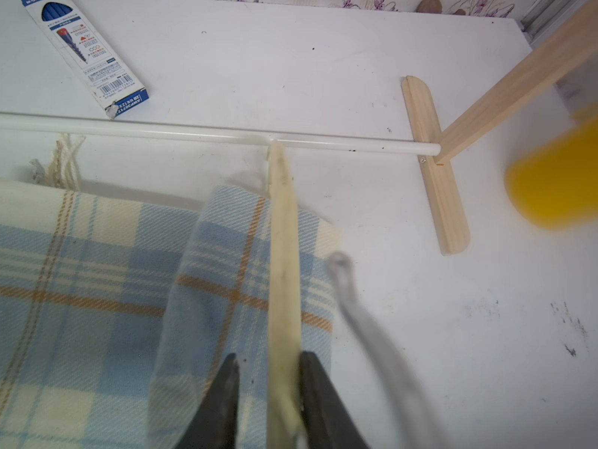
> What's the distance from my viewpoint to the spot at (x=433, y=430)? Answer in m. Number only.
0.230
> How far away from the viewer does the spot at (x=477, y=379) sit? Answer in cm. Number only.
25.3
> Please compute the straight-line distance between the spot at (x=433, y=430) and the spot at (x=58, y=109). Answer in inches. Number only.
18.3
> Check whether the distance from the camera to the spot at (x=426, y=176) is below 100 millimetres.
no
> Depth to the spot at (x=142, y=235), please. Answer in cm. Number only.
20.8
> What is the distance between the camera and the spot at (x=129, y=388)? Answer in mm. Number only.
173
